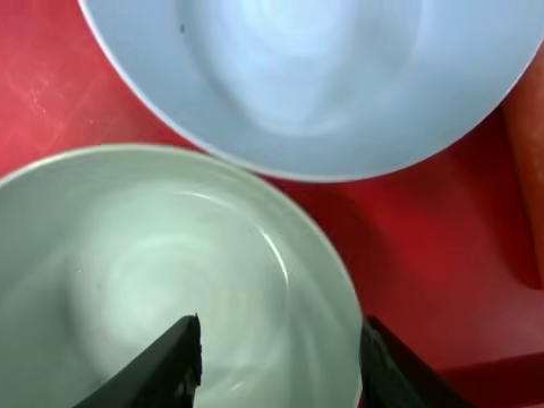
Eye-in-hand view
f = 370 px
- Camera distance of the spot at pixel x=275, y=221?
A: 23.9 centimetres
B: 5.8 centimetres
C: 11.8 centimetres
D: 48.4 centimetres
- C
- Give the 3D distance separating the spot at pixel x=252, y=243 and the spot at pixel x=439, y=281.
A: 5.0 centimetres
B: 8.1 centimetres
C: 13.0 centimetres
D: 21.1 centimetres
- B
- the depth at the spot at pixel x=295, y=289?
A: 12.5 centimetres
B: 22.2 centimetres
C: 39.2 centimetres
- A
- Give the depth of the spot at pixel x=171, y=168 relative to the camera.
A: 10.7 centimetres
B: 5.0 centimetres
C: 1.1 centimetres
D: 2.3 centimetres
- A
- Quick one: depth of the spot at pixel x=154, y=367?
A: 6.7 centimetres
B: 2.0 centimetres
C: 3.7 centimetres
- A
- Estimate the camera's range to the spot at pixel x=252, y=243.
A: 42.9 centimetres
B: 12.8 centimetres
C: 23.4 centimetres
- B
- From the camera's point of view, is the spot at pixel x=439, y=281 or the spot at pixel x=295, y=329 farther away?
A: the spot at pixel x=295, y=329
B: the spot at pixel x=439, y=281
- B
